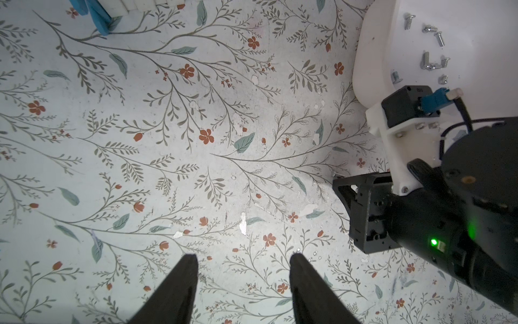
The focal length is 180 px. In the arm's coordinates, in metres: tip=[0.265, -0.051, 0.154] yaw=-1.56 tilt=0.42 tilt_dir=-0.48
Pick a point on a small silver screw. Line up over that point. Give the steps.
Small silver screw: at (438, 34)
Spot straight below the gripper: (223, 190)
Offset right in the image: about 0.325 m
Offset up in the image: about 0.208 m
Image right, in the arm's axes = (cos(yaw), sin(yaw)) = (cos(-1.56), sin(-1.56)) = (0.011, -1.000)
Image up, in the arm's axes = (-sin(yaw), cos(yaw)) = (1.000, 0.011)
Move = offset right * image right + offset up * image up = 0.325 * (0.011, -1.000) + 0.208 * (1.000, 0.011) = (0.212, -0.323) m
Target = tip + move = (0.265, -0.051) + (0.212, -0.323) = (0.477, -0.374) m
Length of the move = sqrt(0.212^2 + (-0.323)^2) = 0.386 m
Already lined up (within 0.02 m)? 0.386 >= 0.02, so no
